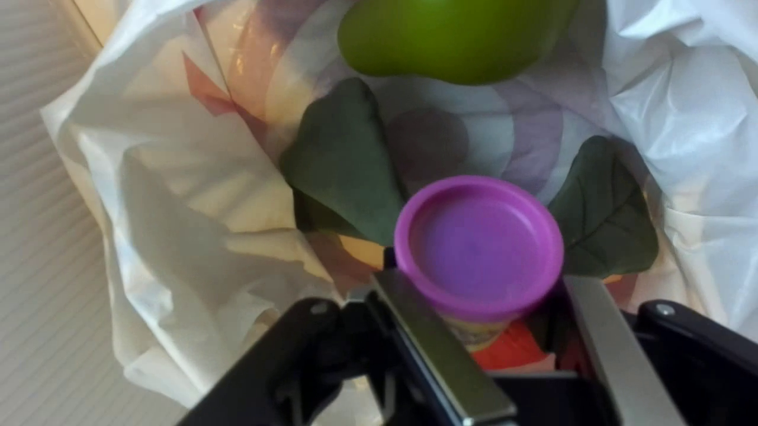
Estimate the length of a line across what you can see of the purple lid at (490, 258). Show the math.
True span ≈ 4.8 cm
Endpoints: (421, 189), (536, 304)
Apparent span = √((536 - 421)² + (304 - 189)²) = 163 px
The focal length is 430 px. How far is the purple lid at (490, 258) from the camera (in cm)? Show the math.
Distance = focal length × true span / apparent span = 430 × 4.8 / 163 = 12.7 cm
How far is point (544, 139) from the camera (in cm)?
21.1
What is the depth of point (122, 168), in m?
0.16
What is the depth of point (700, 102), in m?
0.17
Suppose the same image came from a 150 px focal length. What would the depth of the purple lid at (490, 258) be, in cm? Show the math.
Distance = focal length × true span / apparent span = 150 × 4.8 / 163 = 4.4 cm
